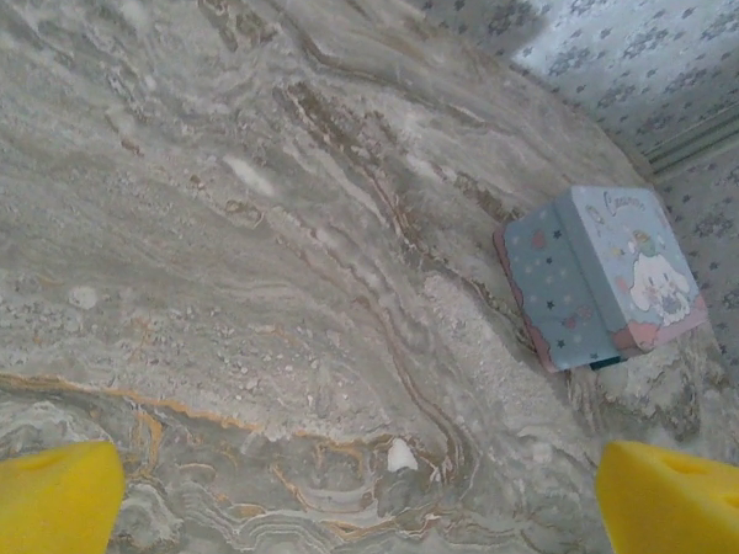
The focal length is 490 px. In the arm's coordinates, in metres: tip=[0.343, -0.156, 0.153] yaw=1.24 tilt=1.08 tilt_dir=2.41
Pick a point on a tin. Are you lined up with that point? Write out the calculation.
Tin: at (591, 268)
Going straight down, the gripper lands at: (156, 509)
Gap right in the image: about 0.250 m
Gap up in the image: about 0.161 m
Image right, in the arm's axes = (cos(yaw), sin(yaw)) = (cos(1.24), sin(1.24)) = (0.325, 0.946)
Image up, in the arm's axes = (-sin(yaw), cos(yaw)) = (-0.946, 0.325)
Move = gap right * image right + gap up * image up = 0.250 * (0.325, 0.946) + 0.161 * (-0.946, 0.325) = (-0.071, 0.289) m
Goal = tip + move = (0.343, -0.156) + (-0.071, 0.289) = (0.272, 0.133) m
Distance to move = sqrt((-0.071)^2 + 0.289^2) = 0.298 m
Lined up (within 0.02 m)? 0.298 >= 0.02, so no
